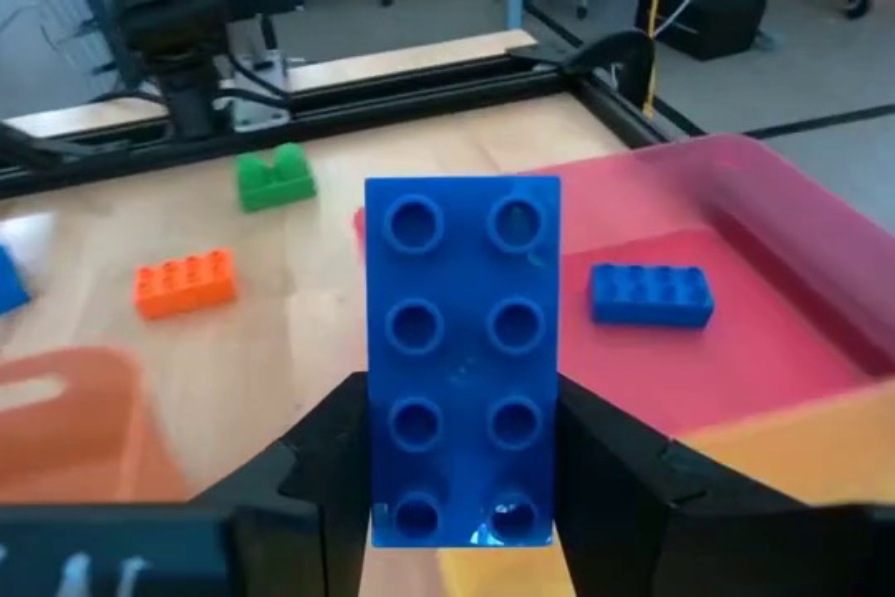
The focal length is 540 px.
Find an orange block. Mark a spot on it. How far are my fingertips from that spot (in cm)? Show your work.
Where the fingertips would meet: at (452, 393), depth ≈ 10.9 cm
Orange block: at (186, 284), depth ≈ 35.1 cm
Ahead = object depth - fingertip depth = 35.1 - 10.9 = 24.2 cm
Right of the fingertips ≈ -15.1 cm
Down from the fingertips ≈ -3.0 cm
Total distance = sqrt(ahead^2 + right^2 + down^2) = sqrt(24.2^2 + (-15.1)^2 + (-3.0)^2) = 28.7 cm
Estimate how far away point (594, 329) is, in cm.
31.2
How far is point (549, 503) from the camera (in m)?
0.088
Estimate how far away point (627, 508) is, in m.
0.067
